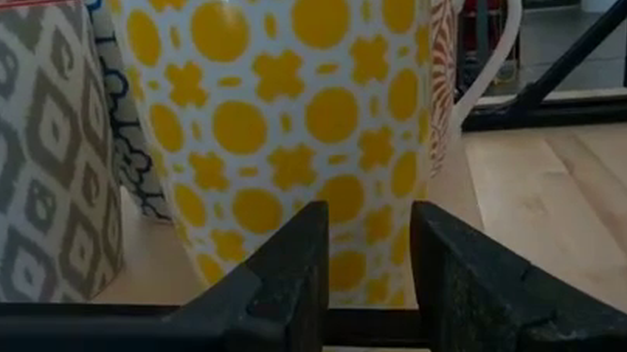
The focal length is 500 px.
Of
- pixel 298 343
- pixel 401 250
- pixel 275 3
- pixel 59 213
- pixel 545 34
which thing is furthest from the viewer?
pixel 545 34

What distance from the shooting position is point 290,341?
0.195ft

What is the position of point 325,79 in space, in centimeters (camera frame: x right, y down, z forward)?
(0.3, -2.0, 10.4)

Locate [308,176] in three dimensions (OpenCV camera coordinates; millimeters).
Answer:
(-1, 0, 112)

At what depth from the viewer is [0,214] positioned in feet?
0.507

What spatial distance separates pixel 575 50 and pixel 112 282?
682 mm

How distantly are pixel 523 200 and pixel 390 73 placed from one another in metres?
0.461

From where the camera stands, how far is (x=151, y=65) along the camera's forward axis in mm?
109

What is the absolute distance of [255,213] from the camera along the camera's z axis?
0.384ft

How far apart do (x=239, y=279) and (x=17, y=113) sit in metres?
0.116

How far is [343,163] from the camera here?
0.113 m

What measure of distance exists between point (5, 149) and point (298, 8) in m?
0.105

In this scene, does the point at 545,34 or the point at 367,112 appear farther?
the point at 545,34

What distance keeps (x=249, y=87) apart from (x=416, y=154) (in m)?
0.047

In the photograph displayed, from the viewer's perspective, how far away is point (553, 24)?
4963 mm

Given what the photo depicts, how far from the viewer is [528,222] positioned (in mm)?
480

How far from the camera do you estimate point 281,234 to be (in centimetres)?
8.8

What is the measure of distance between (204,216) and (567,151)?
0.616 meters

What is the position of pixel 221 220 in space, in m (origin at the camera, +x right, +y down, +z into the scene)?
(-0.022, 0.010, 0.121)

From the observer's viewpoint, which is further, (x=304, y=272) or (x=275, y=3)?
(x=275, y=3)

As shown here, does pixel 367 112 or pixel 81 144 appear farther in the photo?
pixel 81 144

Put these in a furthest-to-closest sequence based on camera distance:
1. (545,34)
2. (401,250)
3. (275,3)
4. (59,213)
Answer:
1. (545,34)
2. (59,213)
3. (401,250)
4. (275,3)

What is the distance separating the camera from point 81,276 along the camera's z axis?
18.1cm
